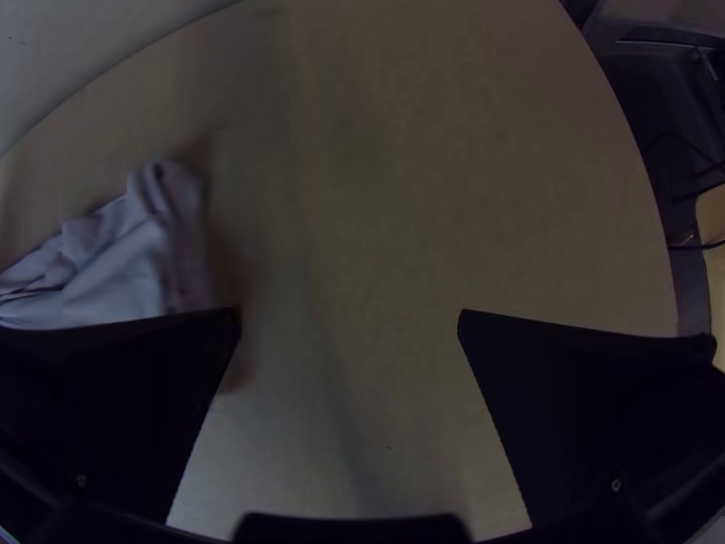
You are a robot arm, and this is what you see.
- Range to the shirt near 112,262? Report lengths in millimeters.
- ~269 mm
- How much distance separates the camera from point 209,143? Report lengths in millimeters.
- ~280 mm
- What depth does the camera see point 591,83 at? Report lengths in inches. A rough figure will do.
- ~9 in
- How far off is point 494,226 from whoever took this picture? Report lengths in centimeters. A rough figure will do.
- ~25 cm
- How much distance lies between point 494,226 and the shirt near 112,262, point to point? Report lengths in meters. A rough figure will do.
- ~0.34 m
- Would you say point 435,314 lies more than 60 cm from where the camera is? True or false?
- false
